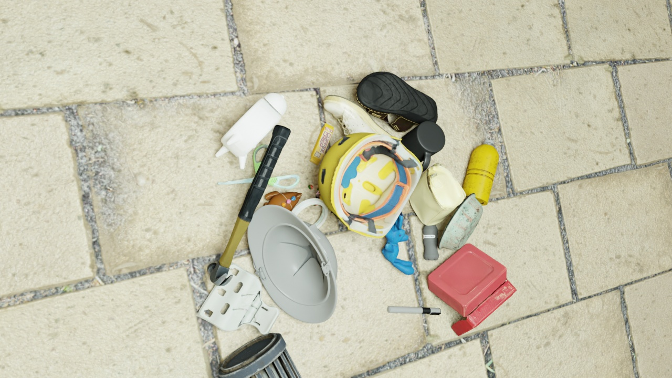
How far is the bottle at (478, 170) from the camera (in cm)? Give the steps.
Edge pixels: (491, 144), (477, 199)
Actual span parallel to the image plane ≈ 14.5 cm
Apparent span = sqrt((491 - 477)^2 + (199 - 144)^2) = 57 px
Focal length ≈ 480 px
Distance from the camera = focal length * actual span / apparent span = 480 * 14.5 / 57 = 122.1 cm
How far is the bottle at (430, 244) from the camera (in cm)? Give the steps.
Edge pixels: (429, 225), (431, 260)
Actual span parallel to the image plane ≈ 8.4 cm
Apparent span = sqrt((431 - 429)^2 + (260 - 225)^2) = 35 px
Distance from the camera = focal length * actual span / apparent span = 480 * 8.4 / 35 = 115.2 cm
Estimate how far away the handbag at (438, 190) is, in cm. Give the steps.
Edge pixels: (415, 213), (454, 177)
Actual span parallel to the image plane ≈ 12.4 cm
Apparent span = sqrt((454 - 415)^2 + (213 - 177)^2) = 53 px
Distance from the camera = focal length * actual span / apparent span = 480 * 12.4 / 53 = 112.3 cm
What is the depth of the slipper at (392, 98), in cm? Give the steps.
Edge pixels: (364, 78), (434, 122)
Actual span parallel to the image plane ≈ 19.8 cm
Apparent span = sqrt((434 - 364)^2 + (122 - 78)^2) = 83 px
Distance from the camera = focal length * actual span / apparent span = 480 * 19.8 / 83 = 114.5 cm
